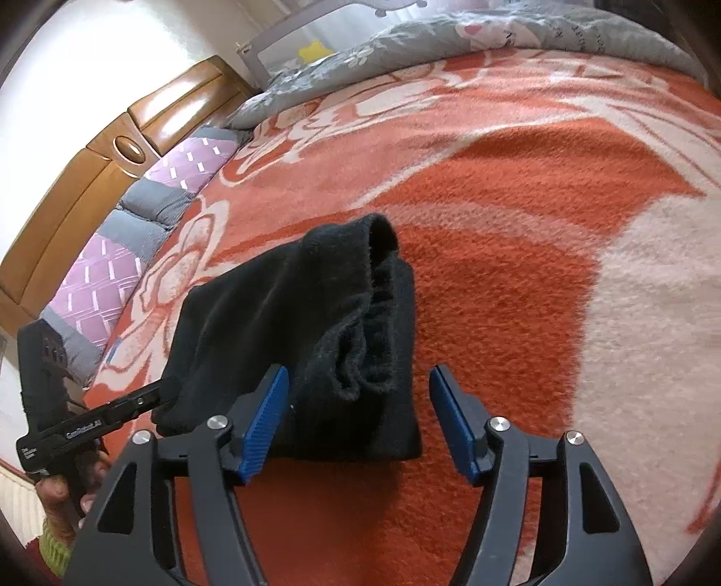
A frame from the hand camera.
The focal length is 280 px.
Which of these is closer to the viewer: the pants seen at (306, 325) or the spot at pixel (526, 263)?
the pants seen at (306, 325)

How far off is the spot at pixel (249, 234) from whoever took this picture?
approximately 394 millimetres

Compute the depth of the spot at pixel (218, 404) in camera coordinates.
approximately 155 millimetres

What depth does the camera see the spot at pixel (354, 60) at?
approximately 601 millimetres

